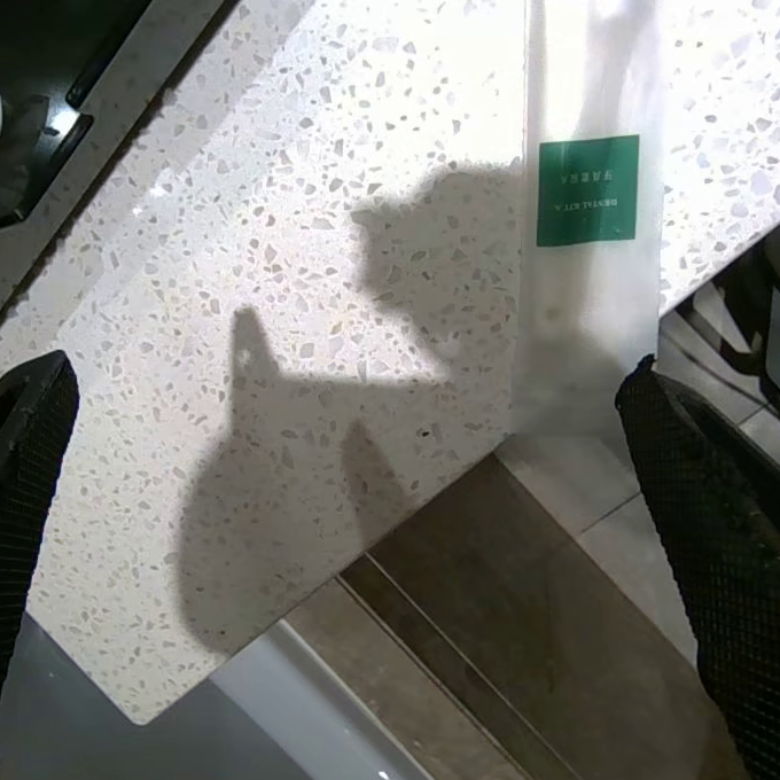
Where in the image do you see a speckled counter, and how far from the camera (in cm)?
[265, 288], 25.0 centimetres

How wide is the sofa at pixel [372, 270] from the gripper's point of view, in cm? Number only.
no sofa in this image

What's the z-distance of the green label at pixel [585, 195] from the camera, in cm? Number only.
20.7

